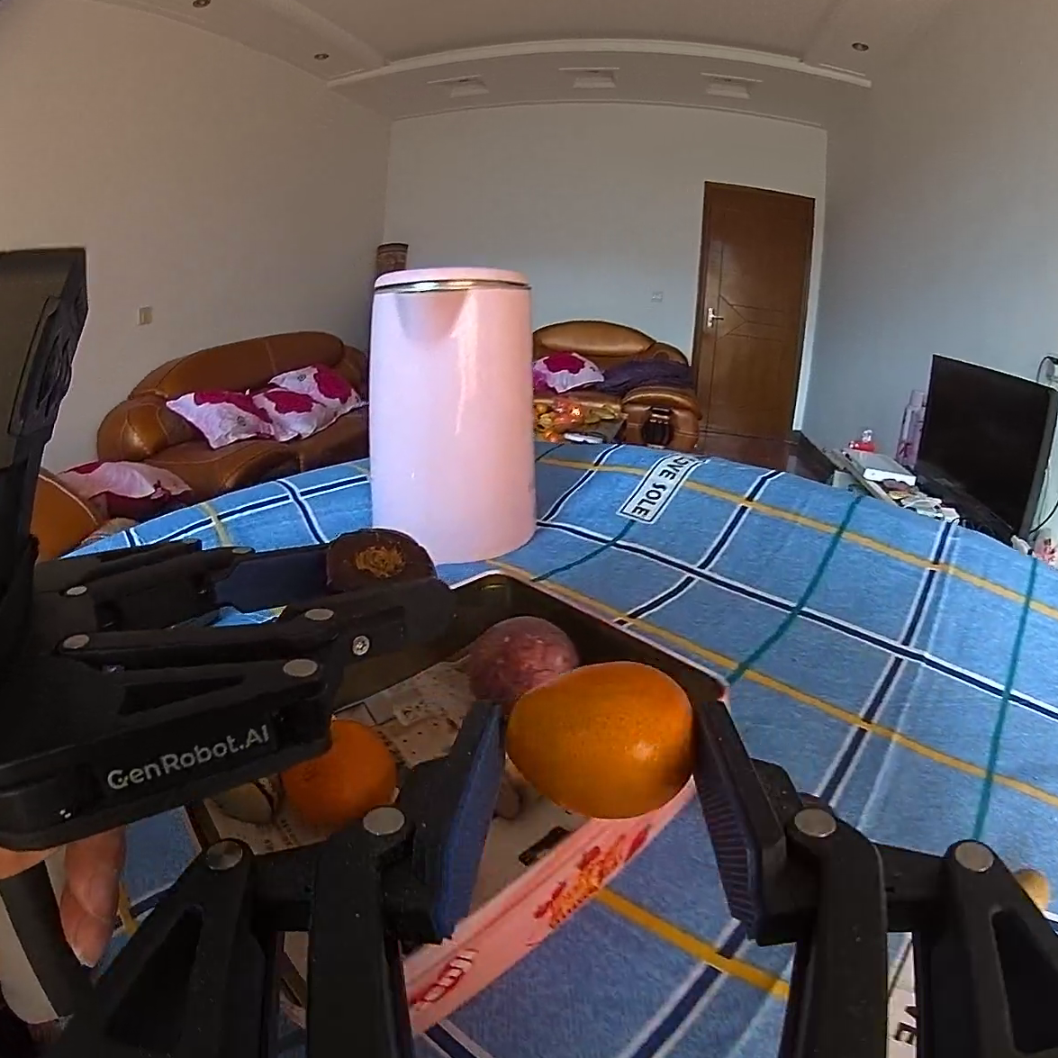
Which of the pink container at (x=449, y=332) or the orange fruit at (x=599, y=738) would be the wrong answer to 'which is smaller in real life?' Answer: The pink container.
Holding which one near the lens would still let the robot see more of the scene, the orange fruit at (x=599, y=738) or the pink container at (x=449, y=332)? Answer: The orange fruit.
